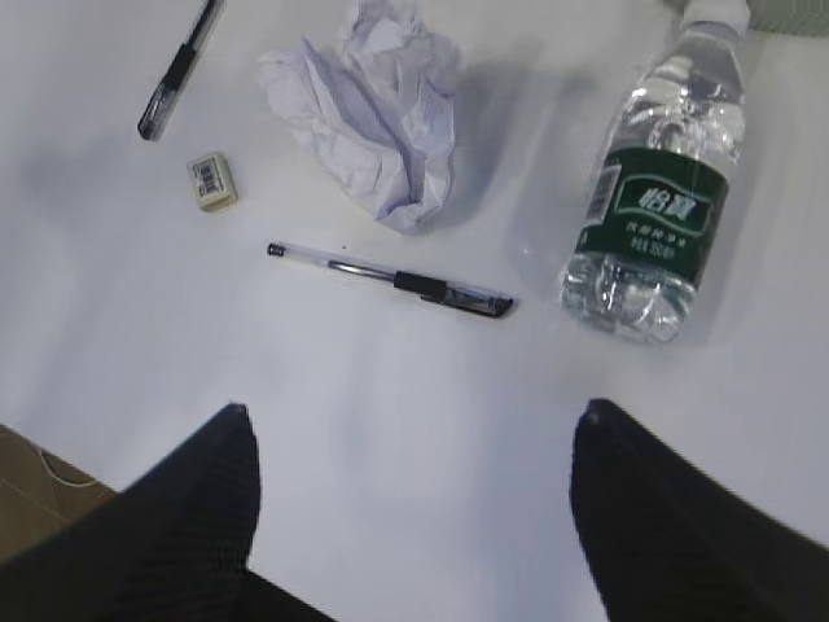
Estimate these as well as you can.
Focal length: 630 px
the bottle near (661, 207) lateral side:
right
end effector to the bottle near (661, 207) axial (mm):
177
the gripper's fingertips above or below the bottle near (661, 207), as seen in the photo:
below
